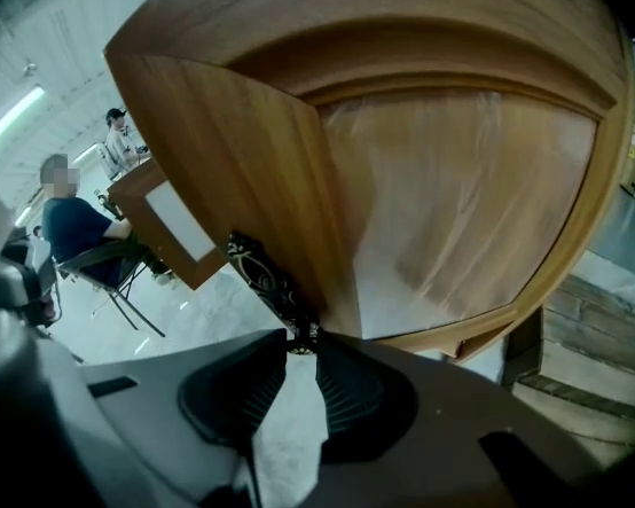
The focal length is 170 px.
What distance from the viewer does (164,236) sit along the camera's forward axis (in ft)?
0.90

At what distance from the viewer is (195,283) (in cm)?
34.7

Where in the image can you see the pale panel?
(456, 202)

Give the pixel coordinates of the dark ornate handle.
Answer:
(265,278)

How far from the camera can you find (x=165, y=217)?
0.872 feet

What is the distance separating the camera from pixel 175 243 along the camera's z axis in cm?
29.6

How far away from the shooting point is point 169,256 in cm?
29.0

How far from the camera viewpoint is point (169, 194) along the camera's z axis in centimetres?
25.7
